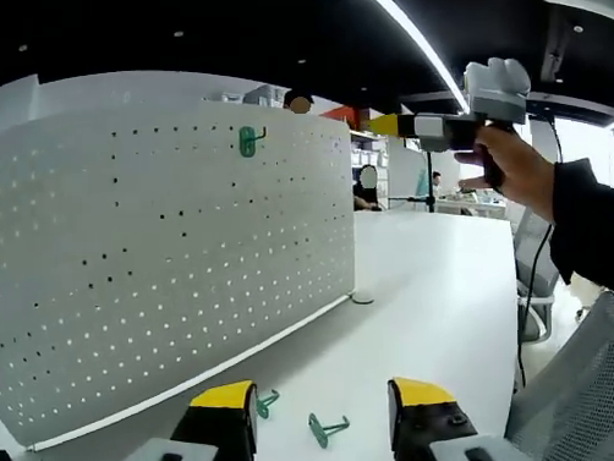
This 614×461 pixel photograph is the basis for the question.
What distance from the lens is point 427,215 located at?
1695 millimetres

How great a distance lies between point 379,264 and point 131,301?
66.0 cm

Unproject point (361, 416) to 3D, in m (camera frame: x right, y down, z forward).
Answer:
(0.059, 0.205, 0.230)

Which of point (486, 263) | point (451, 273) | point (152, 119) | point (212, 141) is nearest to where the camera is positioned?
point (152, 119)

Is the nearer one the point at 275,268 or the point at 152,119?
the point at 152,119

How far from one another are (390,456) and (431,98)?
5.576 m

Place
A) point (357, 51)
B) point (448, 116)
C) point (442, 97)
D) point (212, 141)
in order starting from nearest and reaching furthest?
point (448, 116) < point (212, 141) < point (357, 51) < point (442, 97)

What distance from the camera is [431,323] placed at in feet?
1.321

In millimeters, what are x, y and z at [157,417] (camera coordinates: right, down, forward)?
(-195, 226, 221)

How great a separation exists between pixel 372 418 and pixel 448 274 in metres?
0.512

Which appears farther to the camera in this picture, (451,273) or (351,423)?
(451,273)

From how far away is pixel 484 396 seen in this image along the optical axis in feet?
0.696

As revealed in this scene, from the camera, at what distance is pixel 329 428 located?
0.214 meters

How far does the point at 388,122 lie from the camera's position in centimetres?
26.9

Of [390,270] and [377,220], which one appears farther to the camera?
[377,220]

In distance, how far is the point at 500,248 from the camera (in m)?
0.803

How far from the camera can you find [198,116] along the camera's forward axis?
0.928 ft

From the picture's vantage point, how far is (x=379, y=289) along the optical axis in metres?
0.575

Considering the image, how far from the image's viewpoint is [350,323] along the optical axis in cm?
43.9

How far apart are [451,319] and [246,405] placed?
443 mm

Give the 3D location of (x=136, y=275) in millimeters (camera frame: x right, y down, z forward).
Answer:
(-194, 45, 244)

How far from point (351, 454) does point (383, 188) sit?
489.5cm

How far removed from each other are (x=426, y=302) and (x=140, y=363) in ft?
1.706
